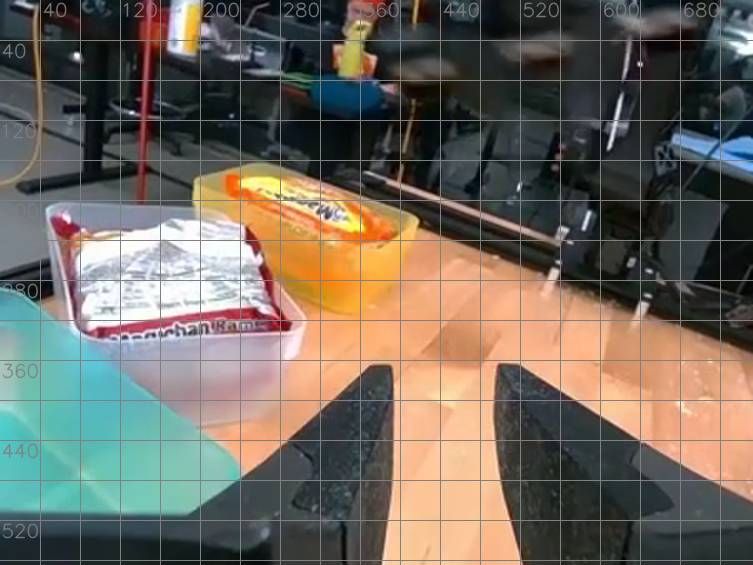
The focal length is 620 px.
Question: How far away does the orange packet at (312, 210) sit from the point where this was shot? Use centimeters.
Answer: 52.5 cm

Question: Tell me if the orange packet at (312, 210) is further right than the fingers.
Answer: no

